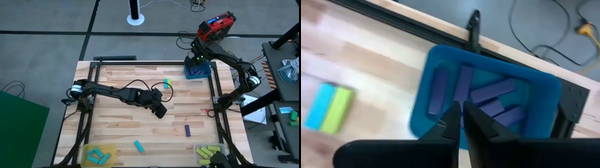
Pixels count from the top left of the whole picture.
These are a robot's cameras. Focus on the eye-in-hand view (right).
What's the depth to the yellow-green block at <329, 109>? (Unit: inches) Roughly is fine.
~9 in.
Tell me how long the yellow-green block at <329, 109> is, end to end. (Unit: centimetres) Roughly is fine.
~7 cm.
